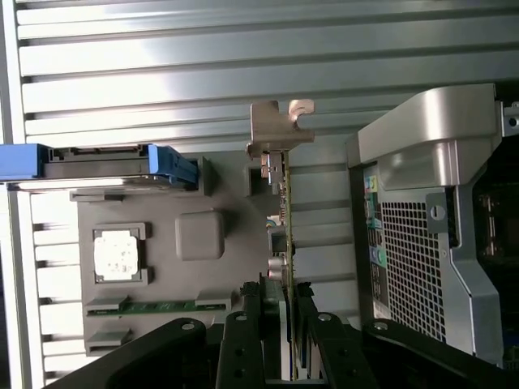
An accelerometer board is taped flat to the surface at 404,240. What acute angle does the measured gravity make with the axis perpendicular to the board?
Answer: About 88°
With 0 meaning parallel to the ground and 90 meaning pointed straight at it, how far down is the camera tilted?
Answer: About 89°
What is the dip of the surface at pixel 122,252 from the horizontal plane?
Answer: About 2°
